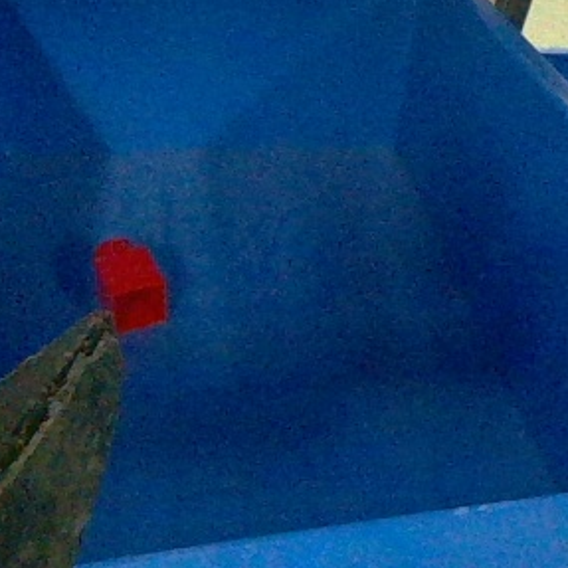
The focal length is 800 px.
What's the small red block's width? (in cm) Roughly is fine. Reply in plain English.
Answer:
The true width of the small red block is 3 cm.
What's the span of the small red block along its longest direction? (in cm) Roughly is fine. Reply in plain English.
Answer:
Lengthwise, the small red block comes in at around 5 cm.
